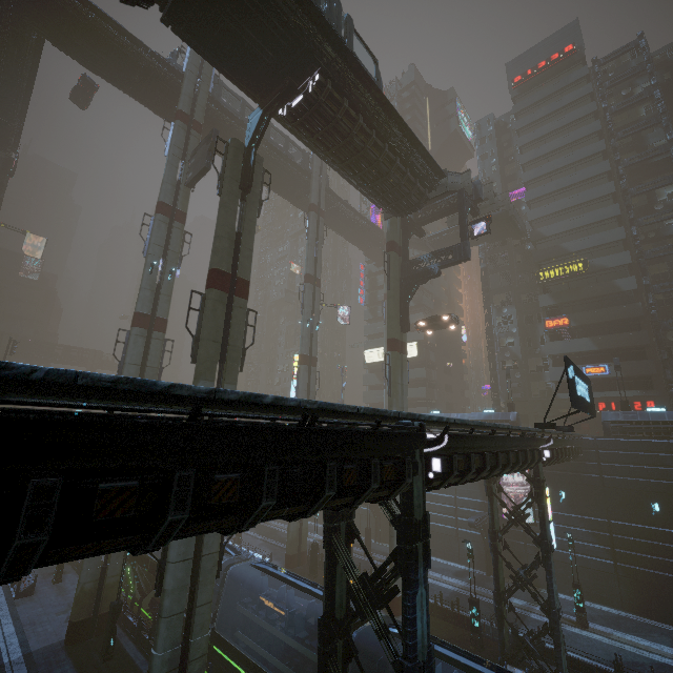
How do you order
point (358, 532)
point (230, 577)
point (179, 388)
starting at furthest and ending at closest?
point (230, 577), point (358, 532), point (179, 388)

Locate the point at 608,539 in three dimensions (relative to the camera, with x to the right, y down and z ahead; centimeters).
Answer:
(2054, 1537, 2542)

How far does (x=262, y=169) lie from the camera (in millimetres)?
19797

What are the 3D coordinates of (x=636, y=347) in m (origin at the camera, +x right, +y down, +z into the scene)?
(30.70, 1.13, 34.41)

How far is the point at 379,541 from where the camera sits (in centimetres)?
3750

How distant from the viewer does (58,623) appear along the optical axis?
66.8ft

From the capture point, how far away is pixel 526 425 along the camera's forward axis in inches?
1647

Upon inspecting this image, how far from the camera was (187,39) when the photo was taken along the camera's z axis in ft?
51.9

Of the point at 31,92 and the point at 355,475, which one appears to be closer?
the point at 355,475

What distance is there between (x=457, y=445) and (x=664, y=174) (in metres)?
51.8

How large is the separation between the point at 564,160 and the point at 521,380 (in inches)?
1125

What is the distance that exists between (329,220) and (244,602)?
4422 cm

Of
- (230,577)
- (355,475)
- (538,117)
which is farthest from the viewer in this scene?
(538,117)

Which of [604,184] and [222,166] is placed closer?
[222,166]

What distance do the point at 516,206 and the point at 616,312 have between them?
2110 cm

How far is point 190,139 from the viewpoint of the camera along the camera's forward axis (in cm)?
2850

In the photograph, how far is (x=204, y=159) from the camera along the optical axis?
82.5 feet

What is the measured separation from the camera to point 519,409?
42594mm

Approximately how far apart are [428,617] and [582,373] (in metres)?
13.6

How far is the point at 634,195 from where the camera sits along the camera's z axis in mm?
38156

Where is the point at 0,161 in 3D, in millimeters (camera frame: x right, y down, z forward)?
(-39781, -20731, 39844)

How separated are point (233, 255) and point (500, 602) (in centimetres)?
2314

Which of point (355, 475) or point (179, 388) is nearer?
point (179, 388)
